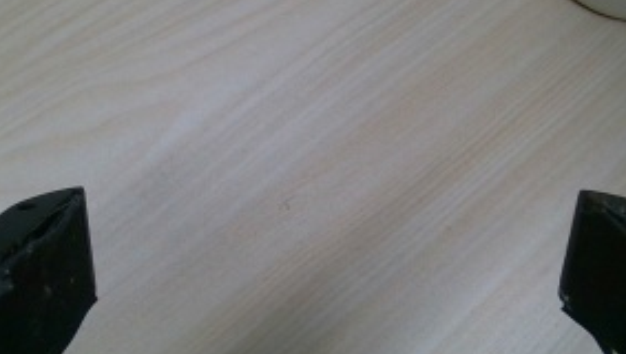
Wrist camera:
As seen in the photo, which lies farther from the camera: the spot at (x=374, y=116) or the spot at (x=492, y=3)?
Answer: The spot at (x=492, y=3).
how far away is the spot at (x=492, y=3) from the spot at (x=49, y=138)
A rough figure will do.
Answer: About 0.21 metres.
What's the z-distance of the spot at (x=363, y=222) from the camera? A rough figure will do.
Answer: About 0.18 metres.
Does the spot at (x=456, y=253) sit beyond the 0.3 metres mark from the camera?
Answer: No.
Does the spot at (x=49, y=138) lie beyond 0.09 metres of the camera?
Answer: Yes.
